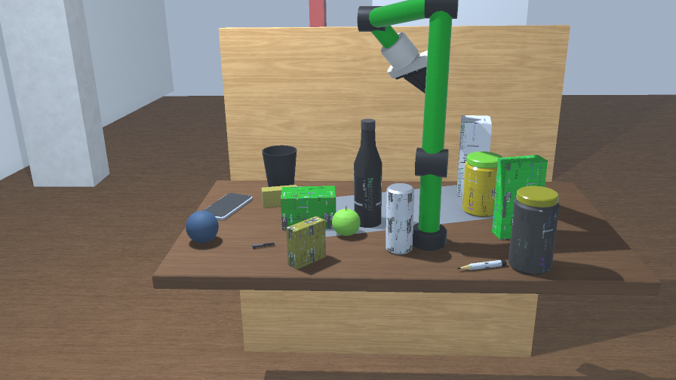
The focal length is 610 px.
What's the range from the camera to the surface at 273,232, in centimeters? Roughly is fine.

131 centimetres

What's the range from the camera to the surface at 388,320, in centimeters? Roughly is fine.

199 centimetres

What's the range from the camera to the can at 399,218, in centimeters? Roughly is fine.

118 centimetres

